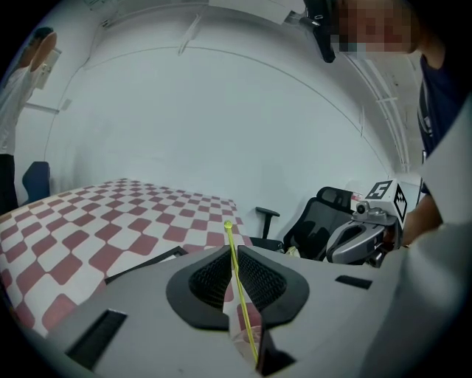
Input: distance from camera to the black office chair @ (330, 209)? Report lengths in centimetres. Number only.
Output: 81.8
